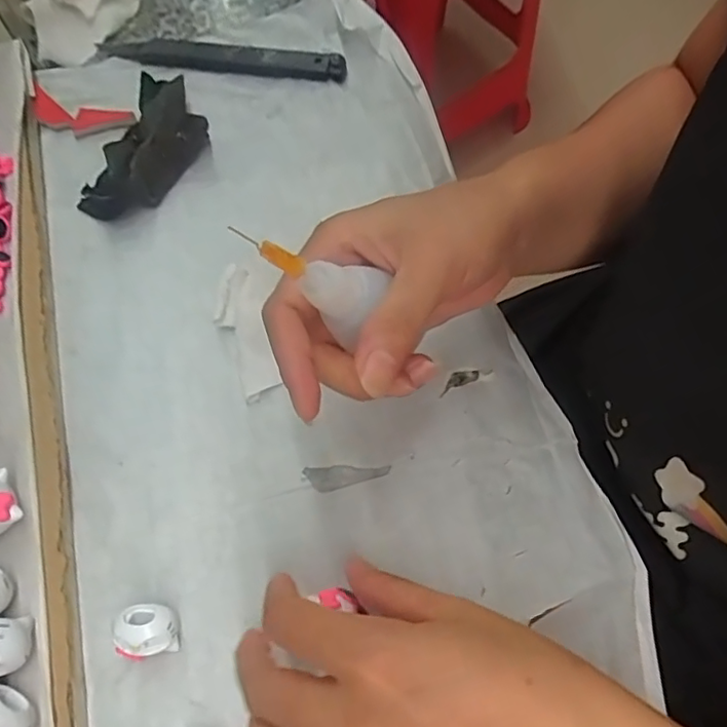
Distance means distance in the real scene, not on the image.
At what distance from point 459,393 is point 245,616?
14.0cm

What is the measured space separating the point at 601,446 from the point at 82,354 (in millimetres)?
254

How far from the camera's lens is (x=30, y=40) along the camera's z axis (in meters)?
0.395

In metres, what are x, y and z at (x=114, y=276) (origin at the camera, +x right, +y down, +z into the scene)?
(-0.128, -0.042, 0.315)

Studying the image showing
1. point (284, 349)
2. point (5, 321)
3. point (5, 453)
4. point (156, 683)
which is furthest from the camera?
point (5, 321)

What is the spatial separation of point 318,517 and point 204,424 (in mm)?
73

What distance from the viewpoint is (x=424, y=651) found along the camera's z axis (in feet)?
0.528

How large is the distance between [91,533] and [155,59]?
0.283 m

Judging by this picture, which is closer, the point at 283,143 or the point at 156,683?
the point at 156,683

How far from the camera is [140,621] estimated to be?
22.8 centimetres

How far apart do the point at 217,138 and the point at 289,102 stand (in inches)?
2.00

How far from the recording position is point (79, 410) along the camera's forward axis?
11.29 inches

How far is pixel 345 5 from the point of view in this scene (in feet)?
1.258

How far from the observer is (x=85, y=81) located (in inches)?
15.00

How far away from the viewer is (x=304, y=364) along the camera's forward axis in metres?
0.205

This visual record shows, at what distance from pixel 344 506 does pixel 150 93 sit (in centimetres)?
26.3

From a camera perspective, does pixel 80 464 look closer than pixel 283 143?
Yes

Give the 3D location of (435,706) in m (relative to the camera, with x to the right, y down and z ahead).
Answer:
(0.020, 0.096, 0.153)

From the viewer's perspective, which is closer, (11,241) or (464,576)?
(464,576)

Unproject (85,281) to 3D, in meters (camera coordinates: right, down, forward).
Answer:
(-0.143, -0.040, 0.316)

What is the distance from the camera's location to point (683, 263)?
0.237 m

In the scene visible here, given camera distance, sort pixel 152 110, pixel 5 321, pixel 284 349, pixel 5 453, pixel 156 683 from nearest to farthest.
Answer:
pixel 284 349 → pixel 156 683 → pixel 5 453 → pixel 5 321 → pixel 152 110

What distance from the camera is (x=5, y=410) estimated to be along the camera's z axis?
268 millimetres
